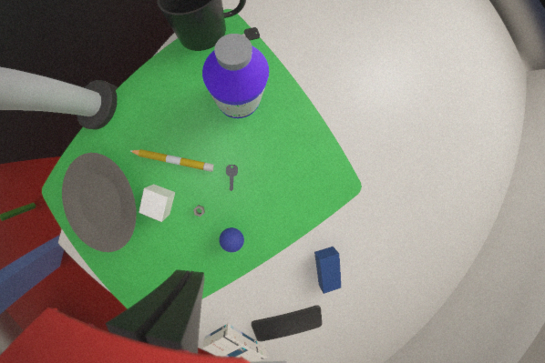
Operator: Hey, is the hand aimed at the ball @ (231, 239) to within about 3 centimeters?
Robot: no
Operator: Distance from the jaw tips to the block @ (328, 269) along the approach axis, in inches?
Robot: Approx. 7.7 inches.
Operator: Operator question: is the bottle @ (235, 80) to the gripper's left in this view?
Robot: no
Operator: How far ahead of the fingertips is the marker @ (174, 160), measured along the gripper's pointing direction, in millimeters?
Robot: Looks like 207 millimeters.
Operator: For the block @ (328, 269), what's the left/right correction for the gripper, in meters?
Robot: From here, 0.171 meters to the right.
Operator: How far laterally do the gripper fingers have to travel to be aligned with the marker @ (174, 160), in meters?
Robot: 0.081 meters to the left, more or less.
